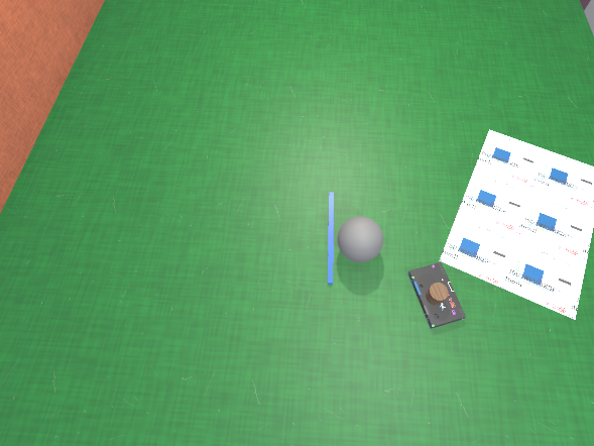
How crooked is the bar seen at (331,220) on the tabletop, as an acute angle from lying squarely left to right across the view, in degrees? around 87°
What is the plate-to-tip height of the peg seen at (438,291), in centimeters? around 2.4 centimetres
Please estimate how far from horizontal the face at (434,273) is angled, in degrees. around 0°
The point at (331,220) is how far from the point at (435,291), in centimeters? around 19.8 centimetres
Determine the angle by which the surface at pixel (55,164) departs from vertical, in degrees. around 90°
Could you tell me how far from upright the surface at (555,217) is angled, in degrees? around 90°
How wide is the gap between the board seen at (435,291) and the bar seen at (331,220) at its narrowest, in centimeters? around 11.7 centimetres
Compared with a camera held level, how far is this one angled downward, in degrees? around 63°
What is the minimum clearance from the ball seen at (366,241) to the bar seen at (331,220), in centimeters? around 1.5 centimetres
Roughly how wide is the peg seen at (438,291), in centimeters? around 2.7 centimetres
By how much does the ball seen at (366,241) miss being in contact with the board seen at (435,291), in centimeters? around 5.4 centimetres
